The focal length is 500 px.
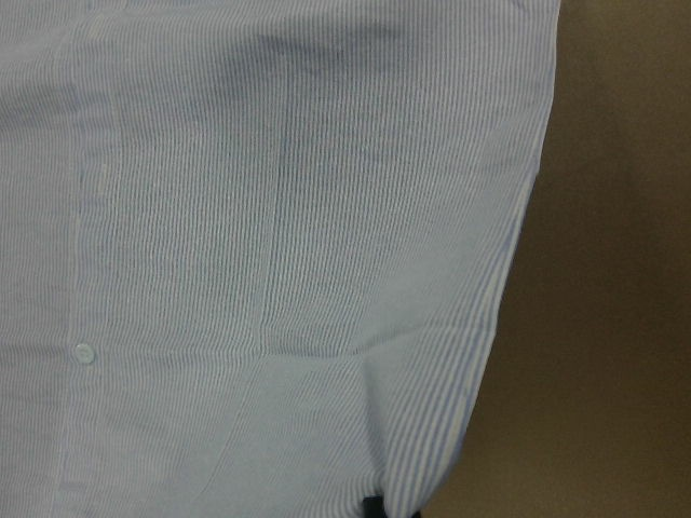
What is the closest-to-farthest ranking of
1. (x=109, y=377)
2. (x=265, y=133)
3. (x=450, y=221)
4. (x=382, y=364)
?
(x=382, y=364) < (x=450, y=221) < (x=265, y=133) < (x=109, y=377)

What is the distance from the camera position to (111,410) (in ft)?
0.988

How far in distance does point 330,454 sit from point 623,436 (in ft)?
0.511

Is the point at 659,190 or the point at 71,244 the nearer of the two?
the point at 659,190

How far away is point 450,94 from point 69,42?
9.21 inches

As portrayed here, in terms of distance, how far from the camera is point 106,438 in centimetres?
30.1

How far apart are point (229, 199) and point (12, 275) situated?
15.8 centimetres

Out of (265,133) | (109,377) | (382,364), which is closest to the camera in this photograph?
(382,364)

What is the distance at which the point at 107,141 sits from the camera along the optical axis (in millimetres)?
305

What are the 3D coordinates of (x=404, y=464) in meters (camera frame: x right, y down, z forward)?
(0.017, 0.060, 0.144)

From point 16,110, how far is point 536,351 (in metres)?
0.344

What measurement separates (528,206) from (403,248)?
2.74 inches

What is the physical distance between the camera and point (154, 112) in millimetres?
295

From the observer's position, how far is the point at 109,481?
0.295 m

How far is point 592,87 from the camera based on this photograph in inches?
10.10

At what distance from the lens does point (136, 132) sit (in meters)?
0.300

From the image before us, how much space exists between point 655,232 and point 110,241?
0.994ft

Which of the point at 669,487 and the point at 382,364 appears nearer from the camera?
the point at 382,364

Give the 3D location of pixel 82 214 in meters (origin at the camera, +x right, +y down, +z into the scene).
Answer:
(-0.164, -0.027, 0.310)

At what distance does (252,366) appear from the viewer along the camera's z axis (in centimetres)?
27.6

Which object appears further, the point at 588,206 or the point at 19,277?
the point at 19,277

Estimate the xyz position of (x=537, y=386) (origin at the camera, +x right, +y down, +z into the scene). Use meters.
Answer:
(0.098, 0.067, 0.256)

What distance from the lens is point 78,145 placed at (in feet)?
1.018
